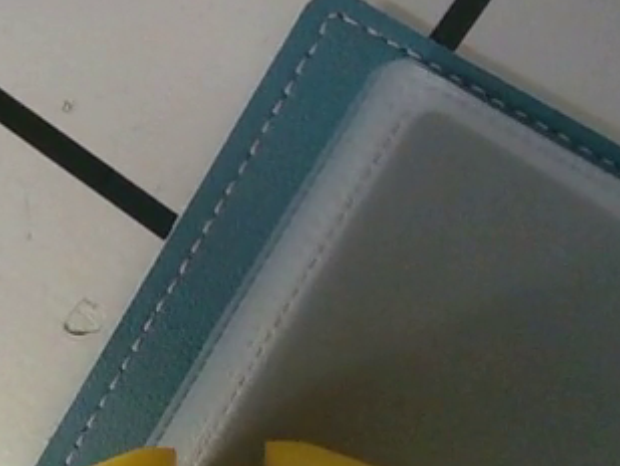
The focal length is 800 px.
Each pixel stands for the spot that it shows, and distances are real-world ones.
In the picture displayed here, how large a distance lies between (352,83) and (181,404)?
0.151 ft

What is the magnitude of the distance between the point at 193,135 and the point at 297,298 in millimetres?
27

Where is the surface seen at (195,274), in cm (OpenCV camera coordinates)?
(-1.5, 0.5, 10.1)

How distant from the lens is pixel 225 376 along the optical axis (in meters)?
0.10

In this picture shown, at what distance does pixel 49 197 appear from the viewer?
105mm

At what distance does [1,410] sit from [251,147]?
0.05 m

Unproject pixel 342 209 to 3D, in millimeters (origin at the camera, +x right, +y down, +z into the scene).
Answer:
(4, -3, 97)

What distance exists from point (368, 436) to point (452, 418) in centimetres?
1.0

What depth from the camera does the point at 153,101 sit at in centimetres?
10.5

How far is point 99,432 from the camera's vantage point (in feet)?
0.33

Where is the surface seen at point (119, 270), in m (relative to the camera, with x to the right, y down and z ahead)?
(-0.026, 0.005, 0.106)

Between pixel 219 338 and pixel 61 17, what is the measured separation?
4.8 centimetres

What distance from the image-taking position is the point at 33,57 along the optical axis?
0.10 m

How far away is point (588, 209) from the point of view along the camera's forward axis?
0.10m

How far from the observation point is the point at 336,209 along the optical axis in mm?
97

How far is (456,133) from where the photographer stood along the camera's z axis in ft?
0.32

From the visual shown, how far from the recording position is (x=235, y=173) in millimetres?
101

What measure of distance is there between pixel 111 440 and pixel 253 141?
4.3cm
